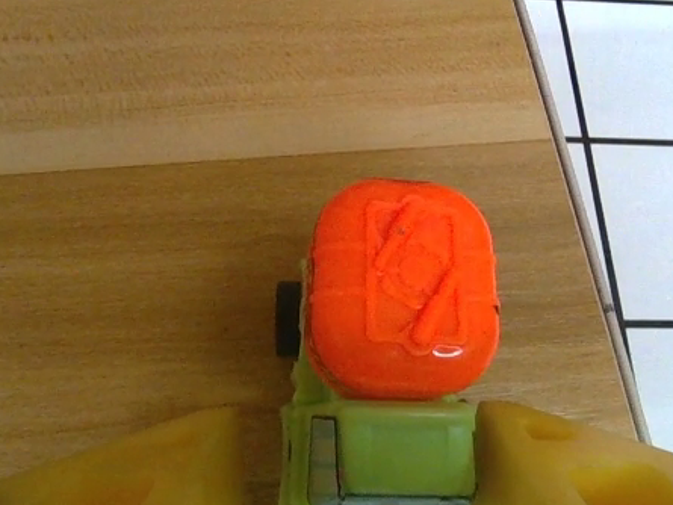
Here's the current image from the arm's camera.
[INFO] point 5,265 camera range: 4.4 in.
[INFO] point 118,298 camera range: 4.4 in.
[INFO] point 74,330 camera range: 4.3 in.
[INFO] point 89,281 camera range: 4.4 in.
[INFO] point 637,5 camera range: 13.9 in.
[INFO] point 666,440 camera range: 10.5 in.
